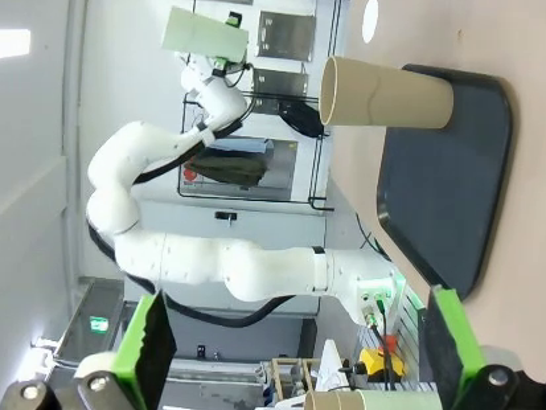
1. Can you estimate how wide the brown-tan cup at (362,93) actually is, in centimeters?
7.1 centimeters
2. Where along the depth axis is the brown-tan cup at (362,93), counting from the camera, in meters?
0.546 meters
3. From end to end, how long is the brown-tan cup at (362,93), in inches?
6.6 inches
